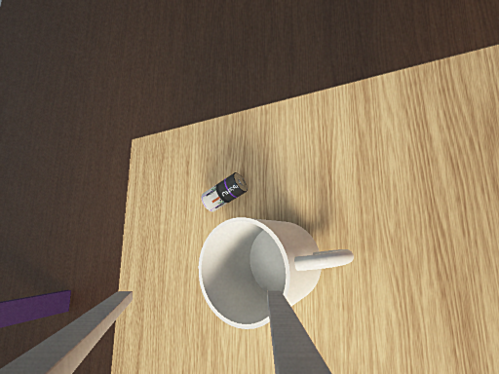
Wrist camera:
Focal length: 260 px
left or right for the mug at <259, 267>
right
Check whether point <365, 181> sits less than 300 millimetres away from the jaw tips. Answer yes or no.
yes
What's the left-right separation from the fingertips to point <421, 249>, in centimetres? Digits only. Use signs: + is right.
+16.5
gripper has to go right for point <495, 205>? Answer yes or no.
yes
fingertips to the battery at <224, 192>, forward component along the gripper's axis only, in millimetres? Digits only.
166
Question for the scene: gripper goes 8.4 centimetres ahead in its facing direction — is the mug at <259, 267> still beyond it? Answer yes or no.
yes
